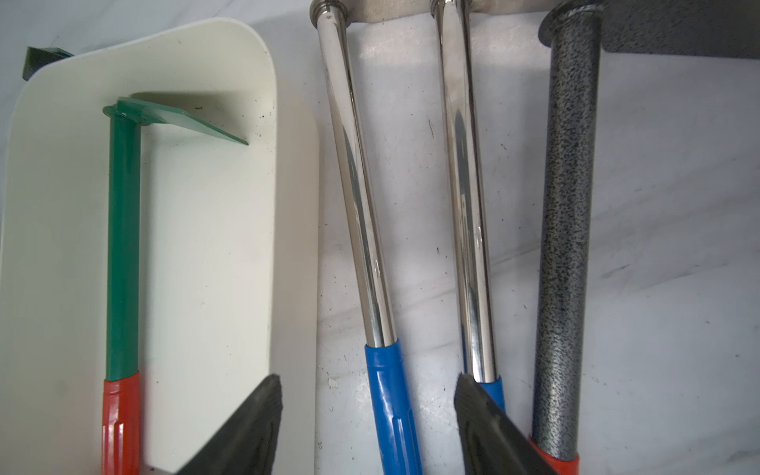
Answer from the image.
Q: My fingers need to get to the blue grip at column 394, row 418. Left or right, up or down, forward or back, by how much each? Reply in plain English.
A: To get to the blue grip at column 394, row 418: 16mm to the right, 92mm down and 47mm forward.
Q: In the direction the fingers point, how far is the speckled grey hoe at column 571, row 25 ahead of the jaws? Tell me briefly.
A: 116mm or so.
Q: The speckled grey hoe at column 571, row 25, relative to the gripper: left side or right side? Tell me briefly.
A: Right.
